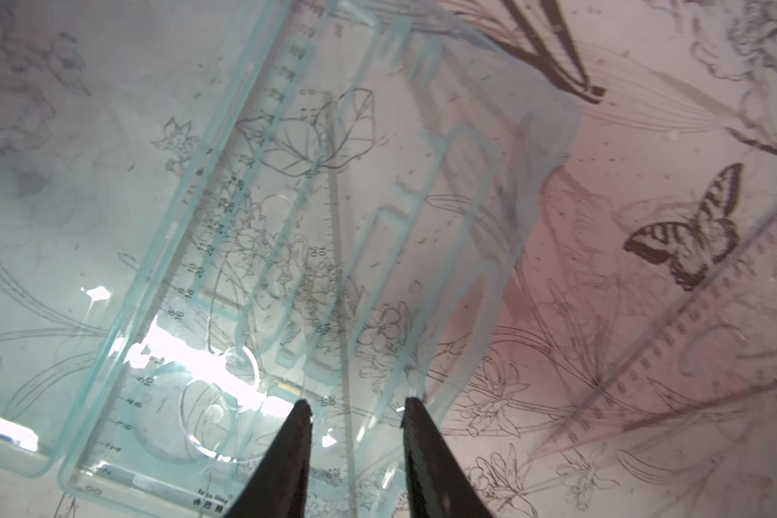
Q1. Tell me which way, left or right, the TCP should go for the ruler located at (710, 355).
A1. right

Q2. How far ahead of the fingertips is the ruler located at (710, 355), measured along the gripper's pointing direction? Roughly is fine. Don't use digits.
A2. eight centimetres

